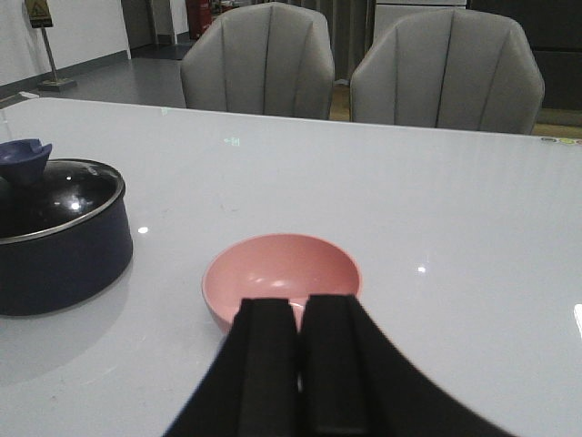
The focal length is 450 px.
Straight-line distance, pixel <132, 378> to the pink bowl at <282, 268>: 0.160 m.
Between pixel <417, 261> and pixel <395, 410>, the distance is 0.441 m.
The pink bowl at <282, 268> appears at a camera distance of 0.435 m.
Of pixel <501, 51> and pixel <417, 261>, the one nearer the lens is pixel <417, 261>.
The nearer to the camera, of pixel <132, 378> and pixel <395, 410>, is pixel <395, 410>.
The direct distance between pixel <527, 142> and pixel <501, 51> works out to 0.483 m.
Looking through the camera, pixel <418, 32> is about 1.241 m away.
